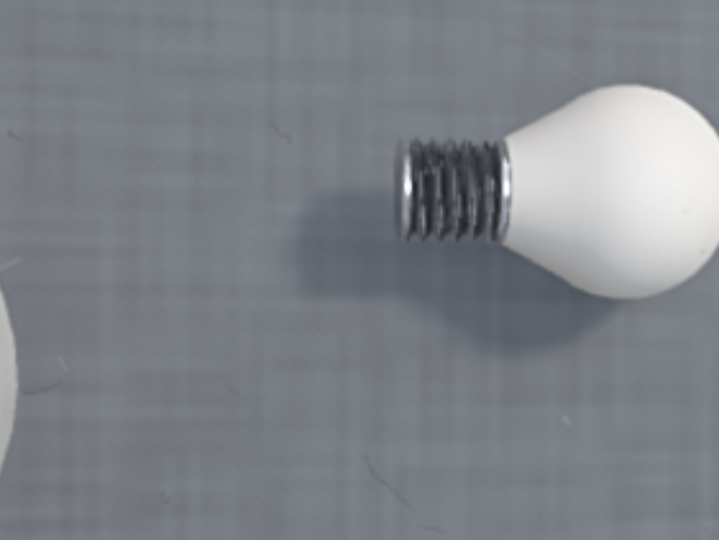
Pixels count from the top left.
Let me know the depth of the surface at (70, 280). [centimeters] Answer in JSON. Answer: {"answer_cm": 22.8}
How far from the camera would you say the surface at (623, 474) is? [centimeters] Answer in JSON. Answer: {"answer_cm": 23.2}
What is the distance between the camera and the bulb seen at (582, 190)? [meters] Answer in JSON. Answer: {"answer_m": 0.204}
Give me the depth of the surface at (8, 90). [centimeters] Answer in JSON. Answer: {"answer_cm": 23.0}
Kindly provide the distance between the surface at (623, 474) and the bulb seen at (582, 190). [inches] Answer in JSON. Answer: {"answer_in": 2.3}
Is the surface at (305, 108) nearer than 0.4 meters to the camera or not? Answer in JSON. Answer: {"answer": true}
